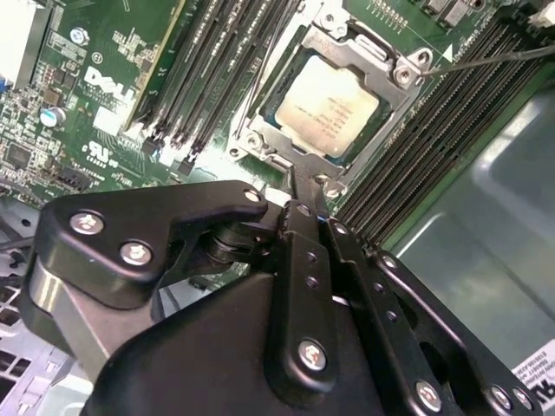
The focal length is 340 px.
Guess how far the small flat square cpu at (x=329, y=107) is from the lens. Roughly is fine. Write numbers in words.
One hundred seventy-seven millimetres
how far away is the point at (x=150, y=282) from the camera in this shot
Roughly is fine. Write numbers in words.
Sixty-seven millimetres
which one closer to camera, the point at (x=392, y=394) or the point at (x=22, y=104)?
The point at (x=392, y=394)
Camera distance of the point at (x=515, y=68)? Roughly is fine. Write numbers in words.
One hundred seventy-six millimetres
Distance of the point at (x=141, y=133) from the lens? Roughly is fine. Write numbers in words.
One hundred seventy-two millimetres
